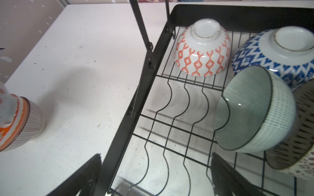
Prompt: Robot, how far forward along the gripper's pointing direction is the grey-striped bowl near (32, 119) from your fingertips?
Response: approximately 13.0 cm

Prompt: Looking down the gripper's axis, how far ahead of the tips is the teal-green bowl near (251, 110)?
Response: approximately 7.6 cm

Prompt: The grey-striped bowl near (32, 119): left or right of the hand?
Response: left

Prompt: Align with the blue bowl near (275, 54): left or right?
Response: right

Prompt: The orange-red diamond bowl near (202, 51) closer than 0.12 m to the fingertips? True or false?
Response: false

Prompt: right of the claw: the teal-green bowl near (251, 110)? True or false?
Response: true

